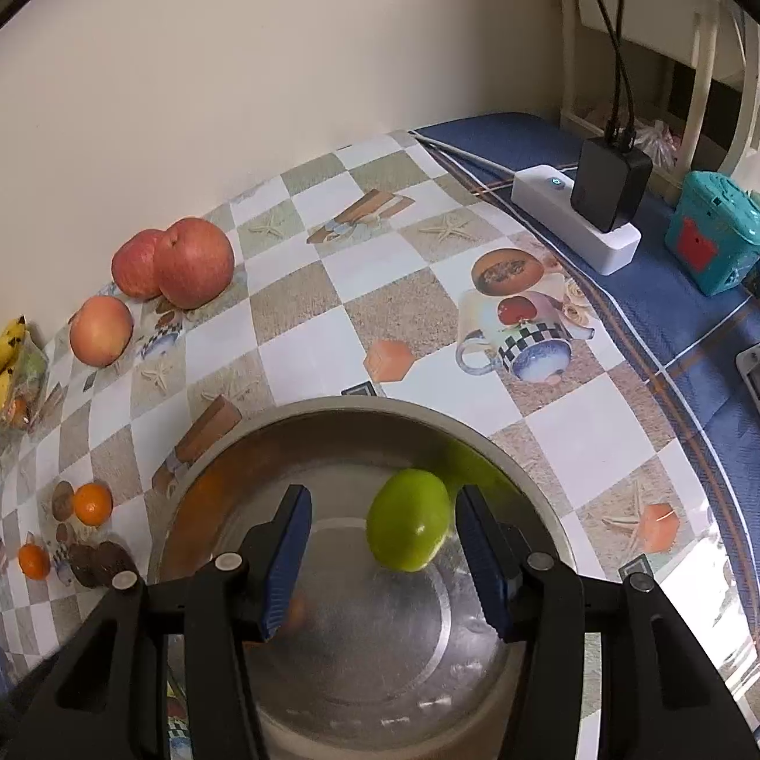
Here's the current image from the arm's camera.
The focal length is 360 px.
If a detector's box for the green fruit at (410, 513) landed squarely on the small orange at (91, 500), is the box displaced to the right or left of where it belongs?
Left
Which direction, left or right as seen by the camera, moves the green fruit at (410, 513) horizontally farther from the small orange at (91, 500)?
Right
